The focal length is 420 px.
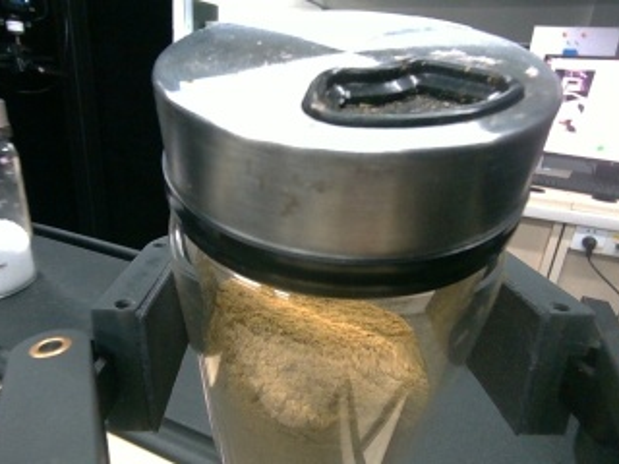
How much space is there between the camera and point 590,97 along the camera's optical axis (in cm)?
189.2

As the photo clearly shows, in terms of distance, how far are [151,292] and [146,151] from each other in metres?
1.321

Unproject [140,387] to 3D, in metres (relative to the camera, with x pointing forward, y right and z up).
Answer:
(0.075, -0.031, -0.029)

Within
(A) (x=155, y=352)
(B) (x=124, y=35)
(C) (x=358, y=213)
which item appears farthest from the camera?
(B) (x=124, y=35)

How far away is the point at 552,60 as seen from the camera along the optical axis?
1.940 m

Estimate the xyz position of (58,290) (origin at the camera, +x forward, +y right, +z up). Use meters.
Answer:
(0.233, -0.145, -0.034)

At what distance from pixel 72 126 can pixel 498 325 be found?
1.474 meters

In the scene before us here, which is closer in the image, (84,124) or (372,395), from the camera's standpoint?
(372,395)

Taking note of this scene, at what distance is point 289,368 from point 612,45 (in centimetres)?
469.9

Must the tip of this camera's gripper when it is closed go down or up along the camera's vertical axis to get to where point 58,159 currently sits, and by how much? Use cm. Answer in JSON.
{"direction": "up", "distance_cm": 25.7}

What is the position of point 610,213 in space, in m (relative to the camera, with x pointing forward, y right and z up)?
(1.492, 1.016, 0.062)

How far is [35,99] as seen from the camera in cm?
127.5

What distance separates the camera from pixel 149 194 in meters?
1.326

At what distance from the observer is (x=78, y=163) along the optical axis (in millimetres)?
1315

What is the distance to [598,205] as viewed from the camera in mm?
1547

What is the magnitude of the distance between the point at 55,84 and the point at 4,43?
16.5 centimetres

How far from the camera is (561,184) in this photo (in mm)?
1766

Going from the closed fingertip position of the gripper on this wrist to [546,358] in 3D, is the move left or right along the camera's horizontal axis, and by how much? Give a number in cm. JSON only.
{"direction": "right", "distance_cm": 4.1}

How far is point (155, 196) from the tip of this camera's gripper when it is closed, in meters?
1.313

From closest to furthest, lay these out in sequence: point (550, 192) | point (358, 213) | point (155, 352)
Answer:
point (358, 213) < point (155, 352) < point (550, 192)

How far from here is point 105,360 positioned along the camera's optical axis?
7.2cm

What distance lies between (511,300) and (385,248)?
40mm

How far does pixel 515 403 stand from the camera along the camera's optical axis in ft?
0.274

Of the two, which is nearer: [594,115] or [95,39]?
[95,39]

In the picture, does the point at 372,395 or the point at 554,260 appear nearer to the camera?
the point at 372,395

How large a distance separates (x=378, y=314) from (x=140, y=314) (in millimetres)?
41

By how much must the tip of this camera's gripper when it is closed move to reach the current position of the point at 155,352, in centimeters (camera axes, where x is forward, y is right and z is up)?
(-3.6, -3.0, -1.6)
